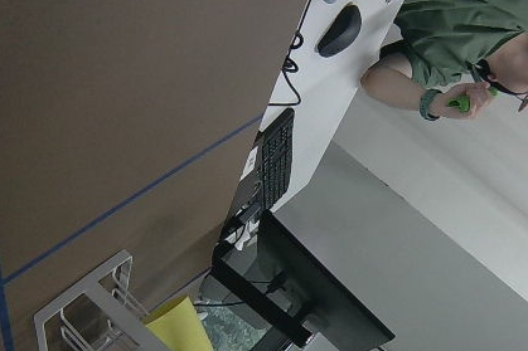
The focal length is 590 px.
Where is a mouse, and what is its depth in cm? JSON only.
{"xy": [340, 34], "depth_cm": 106.6}
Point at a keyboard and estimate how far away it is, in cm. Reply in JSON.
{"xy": [275, 140], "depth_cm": 120.5}
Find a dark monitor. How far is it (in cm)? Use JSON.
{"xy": [320, 301], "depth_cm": 114.2}
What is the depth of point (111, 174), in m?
0.57
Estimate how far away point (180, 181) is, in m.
0.72
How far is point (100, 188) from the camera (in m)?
0.57
